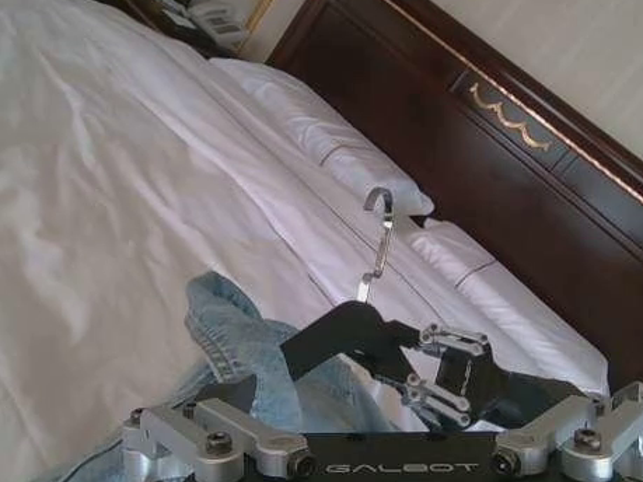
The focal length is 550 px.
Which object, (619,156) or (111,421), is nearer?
(111,421)

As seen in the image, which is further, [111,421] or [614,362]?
[614,362]

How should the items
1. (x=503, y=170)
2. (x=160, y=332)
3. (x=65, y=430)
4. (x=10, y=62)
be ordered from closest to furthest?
(x=65, y=430)
(x=160, y=332)
(x=10, y=62)
(x=503, y=170)

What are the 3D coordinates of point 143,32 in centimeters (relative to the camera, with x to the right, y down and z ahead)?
(-45.2, -53.0, 144.8)

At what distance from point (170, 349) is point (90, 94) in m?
0.67

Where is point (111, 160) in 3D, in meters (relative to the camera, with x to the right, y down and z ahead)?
(-0.343, -0.131, 0.928)

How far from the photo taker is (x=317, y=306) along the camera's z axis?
3.055ft

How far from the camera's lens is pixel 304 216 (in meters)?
1.10

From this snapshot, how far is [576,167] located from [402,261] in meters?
0.92

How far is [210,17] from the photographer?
2.24 metres

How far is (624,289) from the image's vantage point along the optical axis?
5.620ft

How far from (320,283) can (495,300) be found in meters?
0.66

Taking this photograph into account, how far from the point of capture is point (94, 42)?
133.7cm

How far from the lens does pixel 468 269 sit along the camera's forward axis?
1.51m

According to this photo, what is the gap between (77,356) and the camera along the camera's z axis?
1.801 feet

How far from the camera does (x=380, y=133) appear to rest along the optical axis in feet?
6.97

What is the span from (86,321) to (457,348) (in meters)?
0.38

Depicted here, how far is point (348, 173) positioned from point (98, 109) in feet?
2.77

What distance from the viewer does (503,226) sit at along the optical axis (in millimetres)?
1900

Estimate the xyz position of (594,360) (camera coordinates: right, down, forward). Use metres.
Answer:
(0.742, 0.326, 1.444)

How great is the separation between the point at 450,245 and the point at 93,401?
124.4cm

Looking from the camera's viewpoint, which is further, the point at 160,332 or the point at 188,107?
the point at 188,107

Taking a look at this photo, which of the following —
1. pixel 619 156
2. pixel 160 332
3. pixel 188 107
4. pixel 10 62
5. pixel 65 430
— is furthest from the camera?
pixel 619 156
